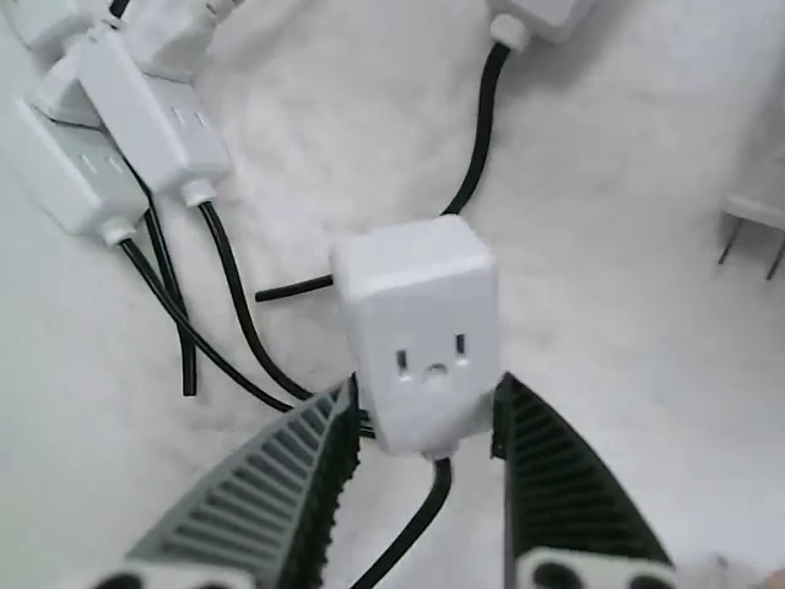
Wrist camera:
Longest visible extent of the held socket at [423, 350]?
5.3 cm

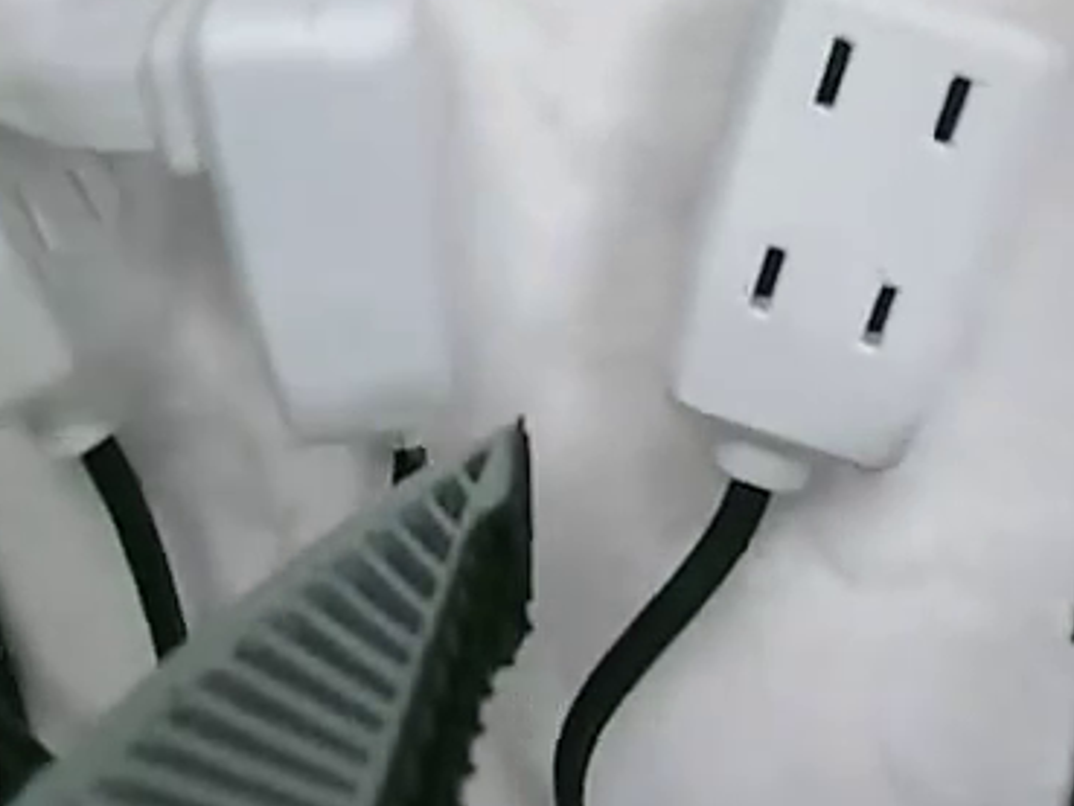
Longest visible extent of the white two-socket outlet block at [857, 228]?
4.9 cm

